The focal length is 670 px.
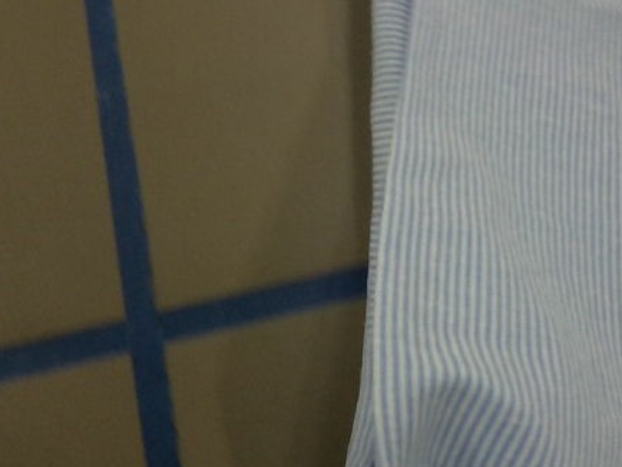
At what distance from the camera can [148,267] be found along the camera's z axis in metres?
0.207

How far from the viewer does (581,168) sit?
0.702 ft

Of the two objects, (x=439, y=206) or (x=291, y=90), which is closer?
(x=439, y=206)

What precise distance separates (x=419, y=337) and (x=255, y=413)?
2.04 inches

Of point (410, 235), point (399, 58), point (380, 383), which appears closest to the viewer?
point (380, 383)

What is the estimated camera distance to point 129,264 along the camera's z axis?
0.681ft

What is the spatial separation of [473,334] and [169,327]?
0.088 meters

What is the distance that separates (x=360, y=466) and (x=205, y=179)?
0.347 ft

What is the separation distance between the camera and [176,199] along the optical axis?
0.710 ft

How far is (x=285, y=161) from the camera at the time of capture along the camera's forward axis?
22.1 centimetres

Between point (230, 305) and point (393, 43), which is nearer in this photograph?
point (230, 305)

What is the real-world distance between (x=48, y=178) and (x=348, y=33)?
0.114 m

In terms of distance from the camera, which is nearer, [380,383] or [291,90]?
[380,383]

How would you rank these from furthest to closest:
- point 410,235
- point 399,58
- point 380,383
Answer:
point 399,58
point 410,235
point 380,383

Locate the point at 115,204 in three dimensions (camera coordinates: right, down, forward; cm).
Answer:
(-6.1, -0.9, 21.6)

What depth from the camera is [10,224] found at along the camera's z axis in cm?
21.4

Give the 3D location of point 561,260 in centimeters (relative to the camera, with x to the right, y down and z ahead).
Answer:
(7.6, 0.8, 19.9)

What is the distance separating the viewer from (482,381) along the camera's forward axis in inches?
6.59

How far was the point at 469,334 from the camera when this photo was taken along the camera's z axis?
176mm

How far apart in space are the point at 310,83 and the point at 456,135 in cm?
5.6

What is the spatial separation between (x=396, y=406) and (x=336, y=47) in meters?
0.135

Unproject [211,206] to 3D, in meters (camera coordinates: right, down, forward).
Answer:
(-0.031, -0.008, 0.215)

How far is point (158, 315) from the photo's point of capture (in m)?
0.200
